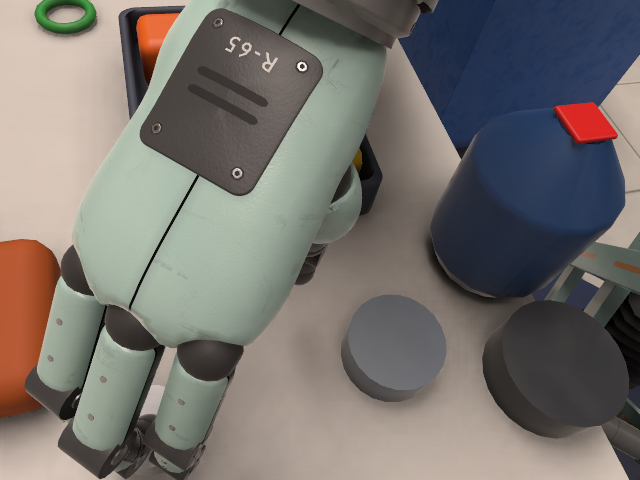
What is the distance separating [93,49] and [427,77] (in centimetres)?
113.4

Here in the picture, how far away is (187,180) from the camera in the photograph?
12.5 centimetres

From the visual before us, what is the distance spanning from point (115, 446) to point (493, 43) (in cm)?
121.8

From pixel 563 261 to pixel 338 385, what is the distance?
0.431 feet

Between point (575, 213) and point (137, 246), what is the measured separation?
19.3 centimetres

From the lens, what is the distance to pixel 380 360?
255mm

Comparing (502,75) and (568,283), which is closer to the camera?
(568,283)

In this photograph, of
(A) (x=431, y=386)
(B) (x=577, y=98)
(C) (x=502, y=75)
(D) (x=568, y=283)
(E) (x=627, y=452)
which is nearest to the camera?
(A) (x=431, y=386)

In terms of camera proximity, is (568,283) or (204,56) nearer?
(204,56)

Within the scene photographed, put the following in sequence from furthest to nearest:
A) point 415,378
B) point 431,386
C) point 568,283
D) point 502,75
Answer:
point 502,75
point 568,283
point 431,386
point 415,378

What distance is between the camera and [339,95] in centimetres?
12.9

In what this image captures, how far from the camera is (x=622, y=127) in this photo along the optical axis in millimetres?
1903

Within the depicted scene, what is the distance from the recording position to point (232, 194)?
0.12 meters

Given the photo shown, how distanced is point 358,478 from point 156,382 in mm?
110

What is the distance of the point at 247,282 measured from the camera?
0.12 metres

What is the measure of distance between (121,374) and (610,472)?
25.4 centimetres

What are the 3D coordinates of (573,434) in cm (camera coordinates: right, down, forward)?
(13.1, 10.1, 26.4)

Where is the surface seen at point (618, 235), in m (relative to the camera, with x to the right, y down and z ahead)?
(0.945, -0.014, 1.615)

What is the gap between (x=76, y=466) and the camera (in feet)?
0.76

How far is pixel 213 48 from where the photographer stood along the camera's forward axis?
126 mm

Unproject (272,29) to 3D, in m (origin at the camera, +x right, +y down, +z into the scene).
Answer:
(-0.012, -0.052, 0.126)

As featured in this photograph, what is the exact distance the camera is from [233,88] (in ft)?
0.41

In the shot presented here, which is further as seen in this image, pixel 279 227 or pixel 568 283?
pixel 568 283
